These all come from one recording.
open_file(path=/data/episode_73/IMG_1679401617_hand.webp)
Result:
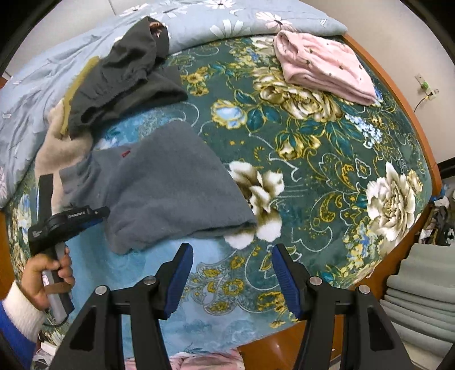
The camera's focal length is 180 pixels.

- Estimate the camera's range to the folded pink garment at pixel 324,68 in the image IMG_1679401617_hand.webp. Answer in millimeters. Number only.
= 292
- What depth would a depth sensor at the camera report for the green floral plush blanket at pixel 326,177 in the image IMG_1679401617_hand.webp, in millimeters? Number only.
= 324
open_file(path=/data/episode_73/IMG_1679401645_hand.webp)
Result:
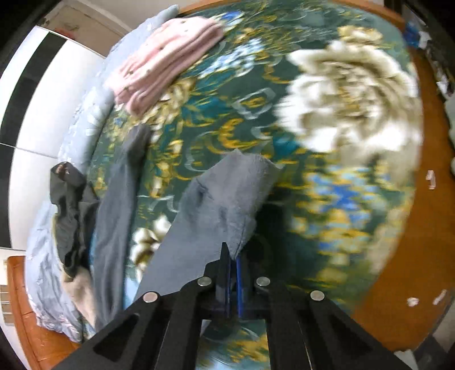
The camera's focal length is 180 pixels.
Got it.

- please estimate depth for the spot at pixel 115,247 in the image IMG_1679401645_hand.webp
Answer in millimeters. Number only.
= 312
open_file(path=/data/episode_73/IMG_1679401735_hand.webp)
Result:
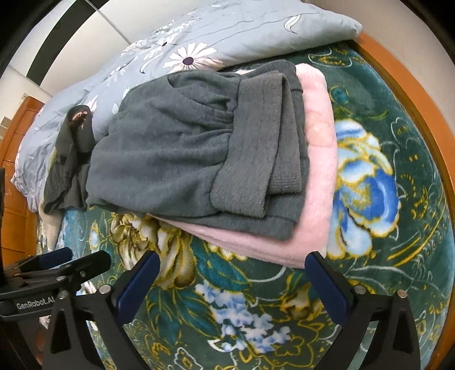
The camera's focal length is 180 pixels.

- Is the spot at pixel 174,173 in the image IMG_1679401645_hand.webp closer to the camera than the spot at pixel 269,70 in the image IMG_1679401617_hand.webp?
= Yes.
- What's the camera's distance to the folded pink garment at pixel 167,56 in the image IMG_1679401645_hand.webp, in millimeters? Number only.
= 275
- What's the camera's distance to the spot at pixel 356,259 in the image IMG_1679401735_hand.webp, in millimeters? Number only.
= 154
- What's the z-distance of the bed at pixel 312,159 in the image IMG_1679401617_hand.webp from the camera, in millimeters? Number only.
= 330
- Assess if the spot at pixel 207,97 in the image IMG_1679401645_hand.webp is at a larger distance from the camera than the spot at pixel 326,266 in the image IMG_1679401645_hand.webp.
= Yes.
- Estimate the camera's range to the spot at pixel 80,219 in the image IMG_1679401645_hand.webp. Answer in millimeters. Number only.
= 379
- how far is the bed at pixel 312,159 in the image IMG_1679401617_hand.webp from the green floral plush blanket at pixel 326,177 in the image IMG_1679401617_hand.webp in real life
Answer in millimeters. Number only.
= 47
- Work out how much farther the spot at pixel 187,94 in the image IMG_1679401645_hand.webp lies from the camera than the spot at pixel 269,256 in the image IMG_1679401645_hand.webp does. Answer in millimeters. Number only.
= 98
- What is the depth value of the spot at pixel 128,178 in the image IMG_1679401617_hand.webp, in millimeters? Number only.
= 315
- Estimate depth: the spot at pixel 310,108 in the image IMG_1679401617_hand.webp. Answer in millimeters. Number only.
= 346
